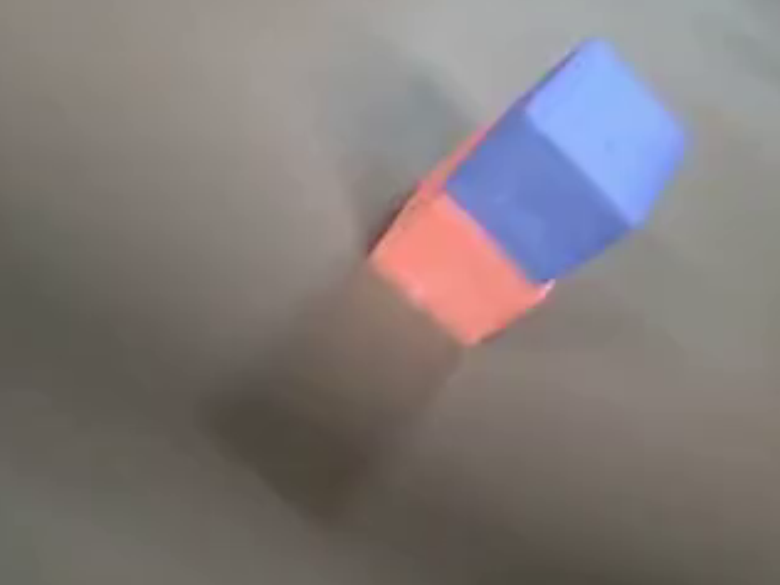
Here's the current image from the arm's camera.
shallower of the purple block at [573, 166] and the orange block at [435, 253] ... The purple block
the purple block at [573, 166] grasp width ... 8.0 centimetres
